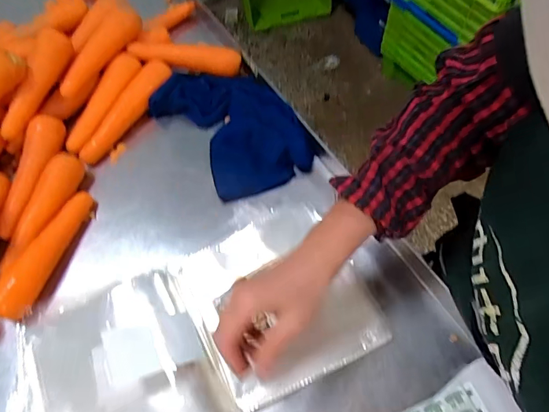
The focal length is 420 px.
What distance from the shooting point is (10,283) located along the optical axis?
53.5 centimetres

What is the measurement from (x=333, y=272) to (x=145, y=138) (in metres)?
0.446

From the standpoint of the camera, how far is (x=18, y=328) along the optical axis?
54.0 centimetres

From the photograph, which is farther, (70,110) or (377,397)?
(70,110)

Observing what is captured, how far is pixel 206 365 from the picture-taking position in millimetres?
476

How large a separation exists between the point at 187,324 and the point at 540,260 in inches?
14.34

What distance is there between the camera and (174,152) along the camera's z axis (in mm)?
676

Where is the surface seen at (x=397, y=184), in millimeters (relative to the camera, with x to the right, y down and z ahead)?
(112, -20, 387)

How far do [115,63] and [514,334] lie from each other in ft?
2.222

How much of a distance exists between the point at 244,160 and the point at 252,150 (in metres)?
0.019

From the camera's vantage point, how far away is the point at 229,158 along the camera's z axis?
626 mm

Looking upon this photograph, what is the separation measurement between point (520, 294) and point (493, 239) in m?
0.048

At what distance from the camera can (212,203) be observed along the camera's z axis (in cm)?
62.1

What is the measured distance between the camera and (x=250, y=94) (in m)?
0.693

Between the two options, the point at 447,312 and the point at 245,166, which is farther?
the point at 245,166

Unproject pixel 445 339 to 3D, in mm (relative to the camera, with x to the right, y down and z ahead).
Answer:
(206, 161, 508)

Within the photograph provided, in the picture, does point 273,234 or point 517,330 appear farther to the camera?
point 273,234

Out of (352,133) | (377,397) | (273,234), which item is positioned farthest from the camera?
(352,133)

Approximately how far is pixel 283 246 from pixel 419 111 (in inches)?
9.72

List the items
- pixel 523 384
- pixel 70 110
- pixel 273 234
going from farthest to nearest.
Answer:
pixel 70 110
pixel 273 234
pixel 523 384

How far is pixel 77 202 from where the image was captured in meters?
0.596

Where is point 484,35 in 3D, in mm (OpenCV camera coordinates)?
(178, -145, 357)

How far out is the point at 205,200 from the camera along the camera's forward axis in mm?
627
